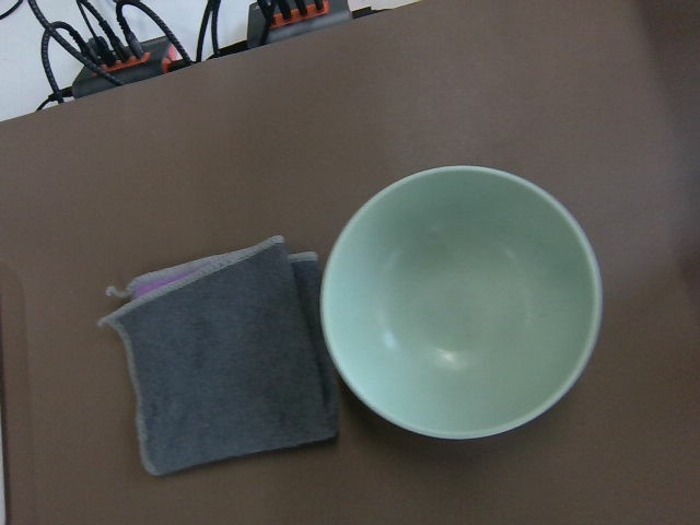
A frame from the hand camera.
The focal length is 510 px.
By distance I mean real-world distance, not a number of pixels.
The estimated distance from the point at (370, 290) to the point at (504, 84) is 6.3 inches.
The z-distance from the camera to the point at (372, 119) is 13.3 inches.
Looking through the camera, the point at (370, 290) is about 11.7 inches away.
